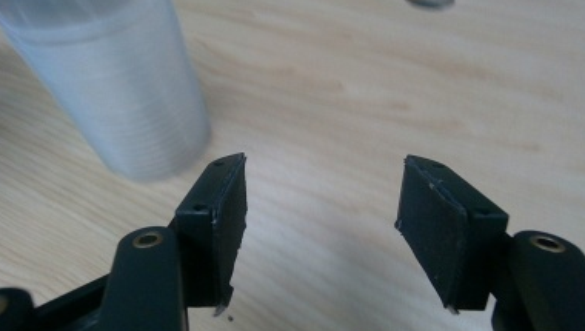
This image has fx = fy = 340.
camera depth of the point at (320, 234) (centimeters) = 18.0
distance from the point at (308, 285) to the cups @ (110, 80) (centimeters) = 13.2
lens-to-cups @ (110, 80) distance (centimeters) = 14.8
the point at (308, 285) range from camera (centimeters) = 16.3
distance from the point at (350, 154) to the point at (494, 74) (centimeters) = 14.3
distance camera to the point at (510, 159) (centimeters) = 20.8
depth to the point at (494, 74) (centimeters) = 25.8
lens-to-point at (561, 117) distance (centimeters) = 22.9
